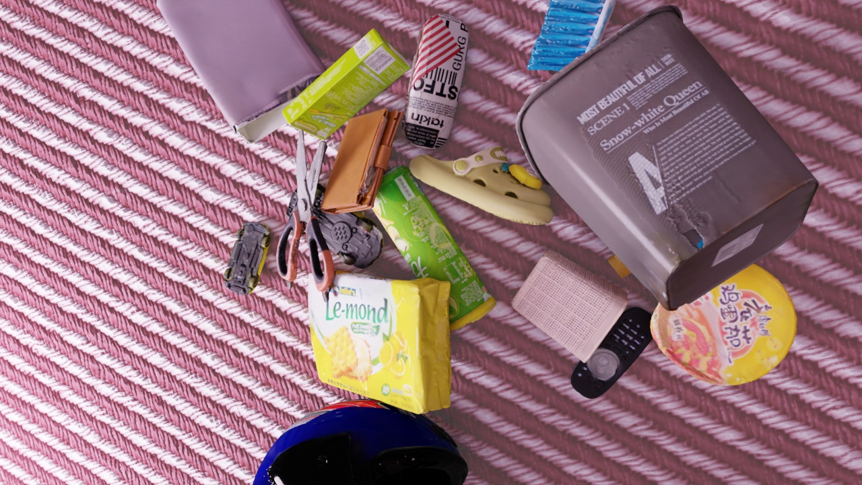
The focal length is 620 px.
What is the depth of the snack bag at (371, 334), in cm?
79.2
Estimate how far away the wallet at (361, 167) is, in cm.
77.5
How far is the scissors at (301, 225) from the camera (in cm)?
79.6
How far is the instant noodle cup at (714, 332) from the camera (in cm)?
70.5
